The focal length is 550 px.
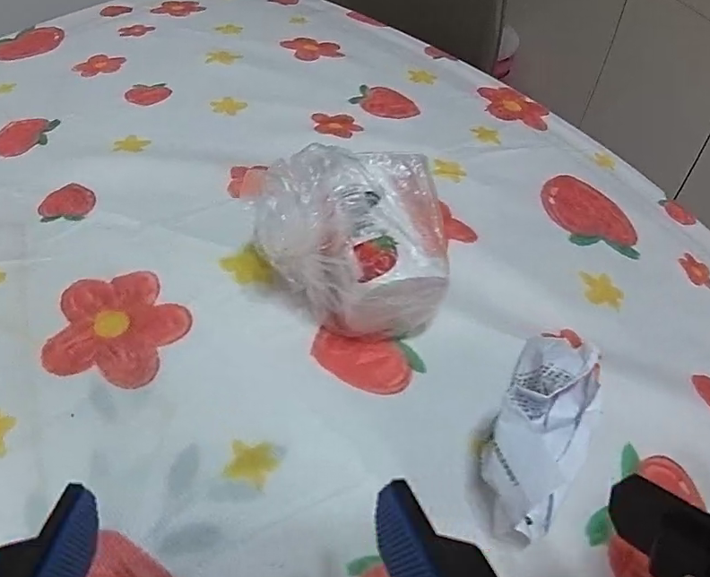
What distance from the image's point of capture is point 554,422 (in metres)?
0.197

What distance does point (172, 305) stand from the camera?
0.787 feet

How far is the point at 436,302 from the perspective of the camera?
23.7cm

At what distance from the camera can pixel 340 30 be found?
1.617 ft

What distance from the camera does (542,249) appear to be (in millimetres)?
317

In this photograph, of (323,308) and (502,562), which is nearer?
(502,562)

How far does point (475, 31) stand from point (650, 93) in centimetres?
107.9

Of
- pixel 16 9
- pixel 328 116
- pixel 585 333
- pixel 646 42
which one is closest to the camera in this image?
pixel 585 333

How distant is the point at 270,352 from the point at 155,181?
13.5 cm

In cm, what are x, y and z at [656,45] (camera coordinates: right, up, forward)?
(103.9, 81.7, 150.5)

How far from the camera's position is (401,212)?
0.760ft

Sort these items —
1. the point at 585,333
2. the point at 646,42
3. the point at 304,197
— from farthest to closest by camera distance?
1. the point at 646,42
2. the point at 585,333
3. the point at 304,197

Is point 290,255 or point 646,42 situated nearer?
point 290,255

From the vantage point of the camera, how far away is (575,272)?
31.0cm

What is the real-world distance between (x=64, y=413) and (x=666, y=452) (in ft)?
0.924

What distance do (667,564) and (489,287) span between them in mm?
195

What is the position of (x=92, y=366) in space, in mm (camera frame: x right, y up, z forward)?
(-110, -31, 211)

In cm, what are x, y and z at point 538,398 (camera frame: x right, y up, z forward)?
(7.2, -4.0, 20.2)

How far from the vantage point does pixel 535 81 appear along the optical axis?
6.196ft

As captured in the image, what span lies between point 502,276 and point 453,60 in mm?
284

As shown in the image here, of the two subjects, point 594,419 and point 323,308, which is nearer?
point 594,419

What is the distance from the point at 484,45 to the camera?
911 millimetres

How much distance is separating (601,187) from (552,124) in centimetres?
8.4
